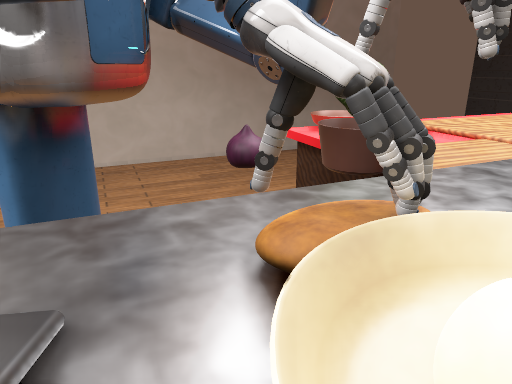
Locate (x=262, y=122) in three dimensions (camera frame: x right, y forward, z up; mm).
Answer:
(91, 5275, 973)

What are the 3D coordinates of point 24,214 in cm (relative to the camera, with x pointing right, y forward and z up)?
(-60.2, 97.9, -5.8)

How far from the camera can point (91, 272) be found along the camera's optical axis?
1.352 feet

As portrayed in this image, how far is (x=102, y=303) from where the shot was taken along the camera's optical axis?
0.358 metres

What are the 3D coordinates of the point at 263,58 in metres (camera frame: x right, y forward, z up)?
(0.018, 0.891, 0.316)

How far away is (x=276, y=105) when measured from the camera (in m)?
0.411

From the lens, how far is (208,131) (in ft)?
16.431

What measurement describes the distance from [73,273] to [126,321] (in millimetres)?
118

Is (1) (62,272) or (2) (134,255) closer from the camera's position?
(1) (62,272)

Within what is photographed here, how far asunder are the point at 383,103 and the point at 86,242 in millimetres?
390

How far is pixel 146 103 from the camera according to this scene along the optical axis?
181.18 inches

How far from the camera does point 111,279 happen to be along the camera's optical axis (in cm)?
39.9

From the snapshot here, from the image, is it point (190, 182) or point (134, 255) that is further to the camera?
point (190, 182)

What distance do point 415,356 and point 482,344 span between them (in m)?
0.149

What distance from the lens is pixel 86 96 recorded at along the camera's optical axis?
84.1 centimetres

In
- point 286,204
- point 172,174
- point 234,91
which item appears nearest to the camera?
point 286,204

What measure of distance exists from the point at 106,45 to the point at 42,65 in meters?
0.141

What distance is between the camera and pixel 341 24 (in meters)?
5.315

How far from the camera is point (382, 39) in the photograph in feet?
18.529

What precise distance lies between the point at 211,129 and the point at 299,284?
490.5cm

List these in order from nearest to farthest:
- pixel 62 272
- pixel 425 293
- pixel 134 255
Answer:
pixel 425 293
pixel 62 272
pixel 134 255

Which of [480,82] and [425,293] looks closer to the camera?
[425,293]

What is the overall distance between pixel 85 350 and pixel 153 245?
186mm
